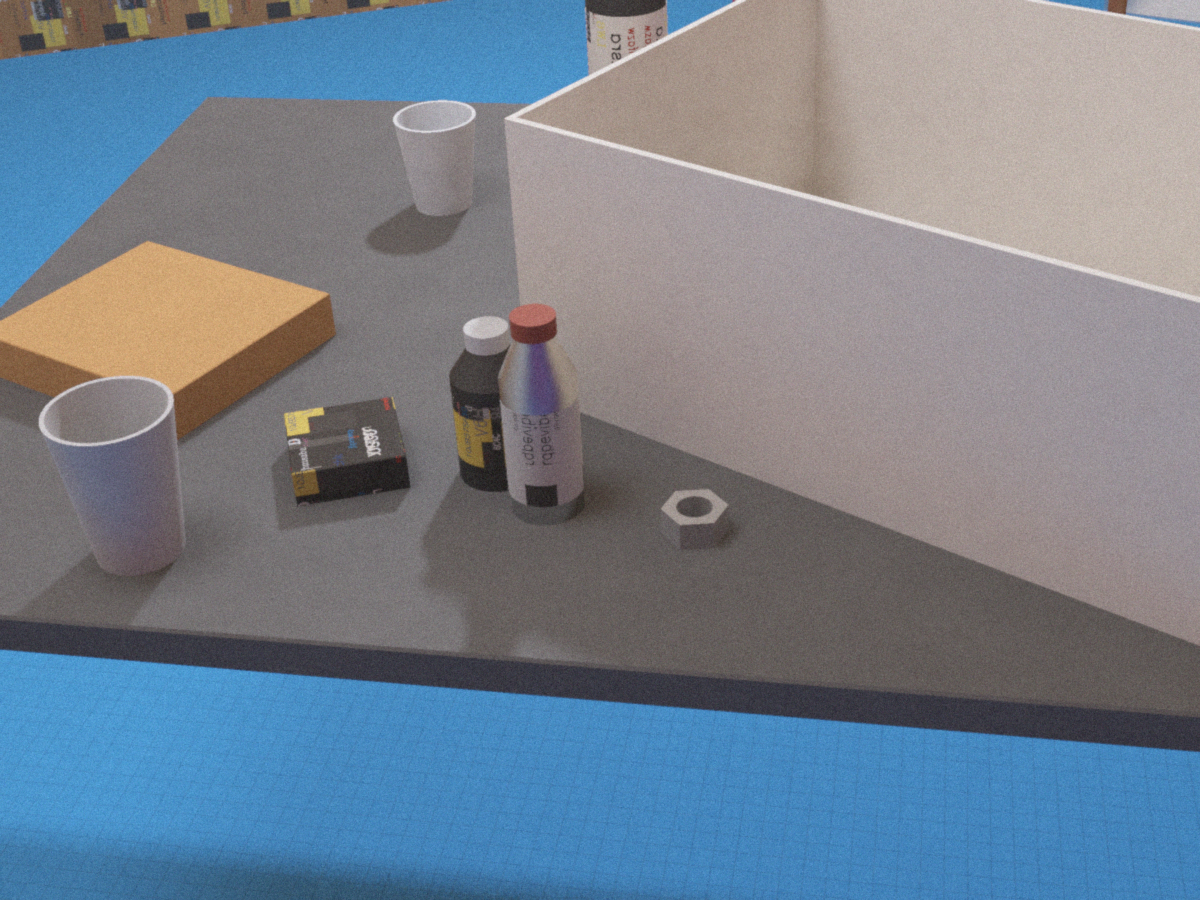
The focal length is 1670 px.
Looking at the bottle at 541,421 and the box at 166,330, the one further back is the box.
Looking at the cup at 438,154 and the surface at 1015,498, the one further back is the cup at 438,154.
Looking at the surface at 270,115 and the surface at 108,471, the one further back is the surface at 270,115.
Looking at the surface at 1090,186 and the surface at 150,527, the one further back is the surface at 1090,186.
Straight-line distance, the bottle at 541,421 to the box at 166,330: 0.38 meters.
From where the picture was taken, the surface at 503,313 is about 1.37 meters away.
